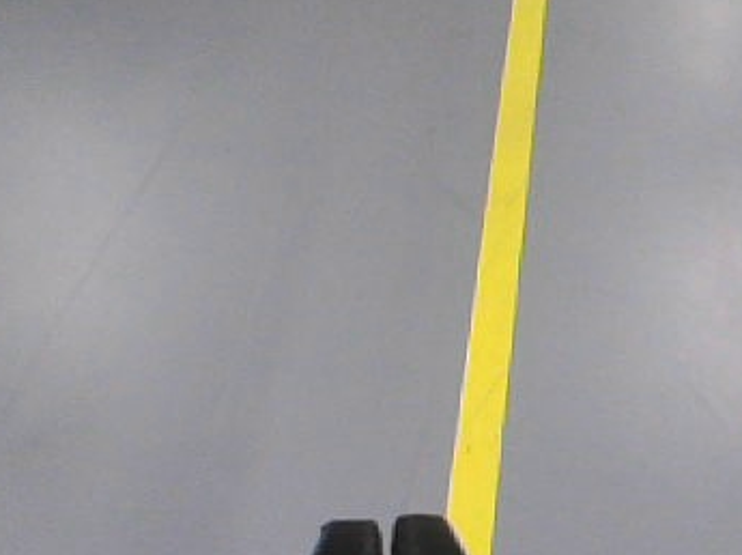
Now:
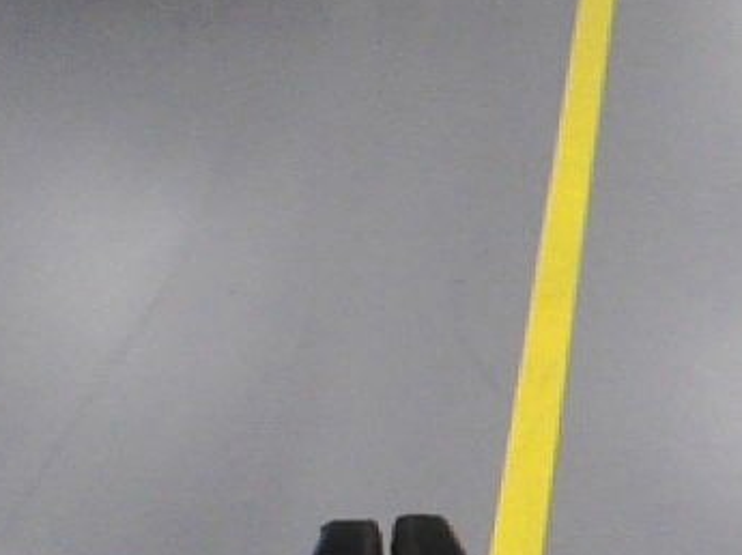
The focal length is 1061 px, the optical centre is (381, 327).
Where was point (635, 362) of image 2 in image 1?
[587, 186]
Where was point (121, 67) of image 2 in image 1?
out of view
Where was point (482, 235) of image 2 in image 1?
[448, 93]
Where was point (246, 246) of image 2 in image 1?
[238, 112]
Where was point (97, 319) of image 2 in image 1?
[109, 176]
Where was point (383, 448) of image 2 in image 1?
[373, 264]
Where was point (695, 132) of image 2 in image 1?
[631, 3]
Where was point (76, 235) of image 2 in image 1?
[83, 110]
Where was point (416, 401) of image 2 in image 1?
[399, 226]
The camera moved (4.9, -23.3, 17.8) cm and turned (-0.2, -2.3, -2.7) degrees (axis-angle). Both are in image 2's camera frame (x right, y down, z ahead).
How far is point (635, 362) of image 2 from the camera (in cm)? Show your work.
Same point in image 1: (587, 186)
Lens distortion: small
With the camera's turn undone = (587, 186) rotated by (0.2, 2.3, 2.7) degrees = (638, 192)
Parallax in y = 192 − 362 = -170 px
Pixels from centre = 192 − 327 = -135 px
Depth = (focal length × move down − pixels from centre × move ahead) ÷ parallax = (1061 × (-23.3) − (-135) × 17.8) ÷ (-170) = (-24721.3 − (-2403)) ÷ (-170) = -22318.3 ÷ (-170) = 131.3 cm
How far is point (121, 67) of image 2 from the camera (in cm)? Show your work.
Same point in image 1: out of view, so can't triangulate
Depth by eye ≈ 171.3 cm
